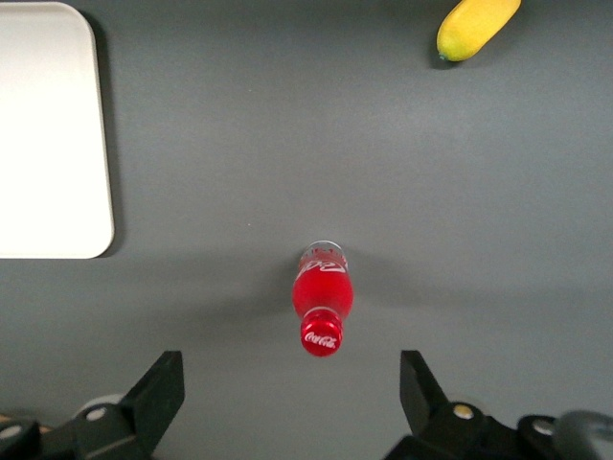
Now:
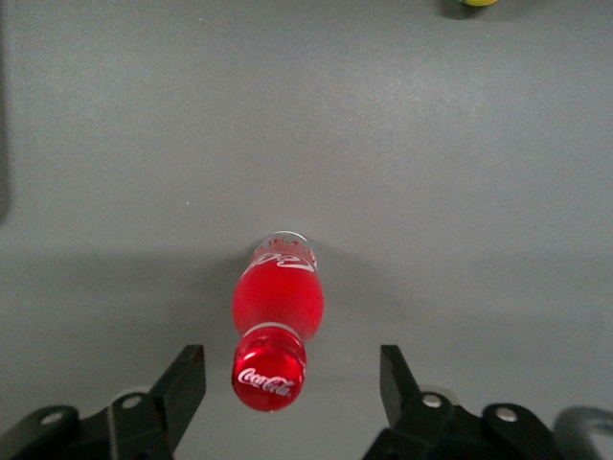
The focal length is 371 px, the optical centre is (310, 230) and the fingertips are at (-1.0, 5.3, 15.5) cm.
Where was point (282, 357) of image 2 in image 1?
[328, 325]
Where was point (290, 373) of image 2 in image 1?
[334, 334]
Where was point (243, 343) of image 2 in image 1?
[306, 319]
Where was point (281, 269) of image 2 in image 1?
[323, 273]
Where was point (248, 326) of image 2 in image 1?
[306, 309]
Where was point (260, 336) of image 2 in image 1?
[315, 314]
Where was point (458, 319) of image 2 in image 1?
[463, 299]
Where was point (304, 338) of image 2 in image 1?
[341, 317]
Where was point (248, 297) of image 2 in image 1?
[303, 292]
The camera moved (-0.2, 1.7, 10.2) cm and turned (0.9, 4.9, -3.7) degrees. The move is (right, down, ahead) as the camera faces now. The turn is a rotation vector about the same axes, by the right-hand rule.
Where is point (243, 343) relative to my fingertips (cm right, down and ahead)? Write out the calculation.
Match in image 1: (306, 319)
Lens distortion: small
Corrected for the turn = (306, 319) rotated by (-0.9, -4.9, 3.7) degrees = (268, 324)
Disparity in x = 268 - 243 = 25 px
Pixels from centre = 268 - 310 = -42 px
Depth = (focal length * move right - pixels from centre * move ahead) / disparity = (371 * (-0.2) - (-42) * 10.2) / 25 = (-74.2 - (-428.4)) / 25 = 354.2 / 25 = 14.2 cm
Right of the camera = (x - centre x) * depth / focal length = (243 - 310) * 14.2 / 371 = -2.6 cm
Down from the camera = (y - centre y) * depth / focal length = (343 - 230) * 14.2 / 371 = 4.3 cm
From the fingertips = (right, down, depth) - fingertips = (-2.6, 4.3, 14.2) - (-1.0, 5.3, 15.5) = (-1.6, -1.0, -1.3) cm
Between the fingers? maybe
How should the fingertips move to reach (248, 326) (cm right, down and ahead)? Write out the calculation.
Match in image 1: (306, 309)
Lens distortion: small
Corrected for the turn = (306, 309) rotated by (-0.9, -4.9, 3.7) degrees = (269, 314)
Disparity in x = 269 - 248 = 21 px
Pixels from centre = 269 - 310 = -41 px
Depth = (focal length * move right - pixels from centre * move ahead) / disparity = (371 * (-0.2) - (-41) * 10.2) / 21 = (-74.2 - (-418.2)) / 21 = 344 / 21 = 16.4 cm
Right of the camera = (x - centre x) * depth / focal length = (248 - 310) * 16.4 / 371 = -2.7 cm
Down from the camera = (y - centre y) * depth / focal length = (326 - 230) * 16.4 / 371 = 4.2 cm
From the fingertips = (right, down, depth) - fingertips = (-2.7, 4.2, 16.4) - (-1.0, 5.3, 15.5) = (-1.7, -1.1, 0.9) cm
Between the fingers? maybe
